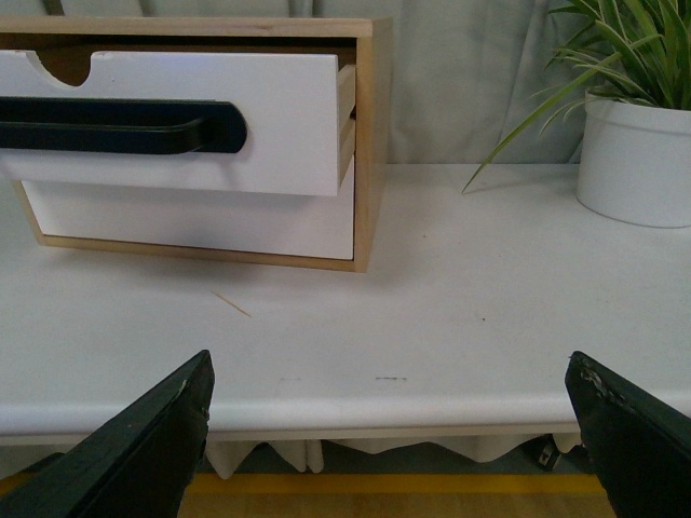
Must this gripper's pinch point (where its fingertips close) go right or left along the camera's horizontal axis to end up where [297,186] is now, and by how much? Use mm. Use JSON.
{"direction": "left", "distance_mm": 37}

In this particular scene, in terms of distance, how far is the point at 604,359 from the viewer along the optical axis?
311 millimetres

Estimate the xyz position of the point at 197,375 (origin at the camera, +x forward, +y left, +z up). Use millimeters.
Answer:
(89, 31, -23)

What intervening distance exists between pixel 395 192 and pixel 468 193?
9.7cm

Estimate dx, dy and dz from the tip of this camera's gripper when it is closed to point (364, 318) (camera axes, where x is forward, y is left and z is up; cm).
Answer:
(24.9, -0.7, -2.2)

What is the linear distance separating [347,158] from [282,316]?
14.0 centimetres

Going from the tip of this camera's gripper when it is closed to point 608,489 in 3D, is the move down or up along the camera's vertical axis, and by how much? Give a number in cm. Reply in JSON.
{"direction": "down", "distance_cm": 2.3}

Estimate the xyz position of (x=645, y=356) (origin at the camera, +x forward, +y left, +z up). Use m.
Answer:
(0.313, -0.220, -0.068)

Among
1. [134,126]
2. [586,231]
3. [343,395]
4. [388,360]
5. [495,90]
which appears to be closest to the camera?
[134,126]

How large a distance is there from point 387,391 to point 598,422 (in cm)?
20.3

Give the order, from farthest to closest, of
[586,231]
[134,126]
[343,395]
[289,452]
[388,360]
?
[289,452] → [586,231] → [388,360] → [343,395] → [134,126]

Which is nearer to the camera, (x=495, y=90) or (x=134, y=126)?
(x=134, y=126)

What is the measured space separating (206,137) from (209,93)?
2.5 cm

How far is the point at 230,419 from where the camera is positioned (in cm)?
27.1

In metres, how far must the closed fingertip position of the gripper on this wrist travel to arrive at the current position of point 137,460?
0.053

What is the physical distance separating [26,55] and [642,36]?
56.0cm

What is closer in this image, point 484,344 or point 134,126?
point 134,126

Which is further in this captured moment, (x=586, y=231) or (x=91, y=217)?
(x=586, y=231)

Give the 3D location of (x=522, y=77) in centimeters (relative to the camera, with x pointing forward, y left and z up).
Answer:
(59.9, -24.7, 26.3)

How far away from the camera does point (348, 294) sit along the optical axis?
1.244 ft

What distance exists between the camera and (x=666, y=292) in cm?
38.3

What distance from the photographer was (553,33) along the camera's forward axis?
1.868 feet

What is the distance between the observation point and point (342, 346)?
0.320 m

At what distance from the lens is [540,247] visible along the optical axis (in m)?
0.454

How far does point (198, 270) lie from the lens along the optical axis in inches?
16.20

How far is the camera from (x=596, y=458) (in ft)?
0.293

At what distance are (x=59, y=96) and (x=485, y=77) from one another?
1.759 feet
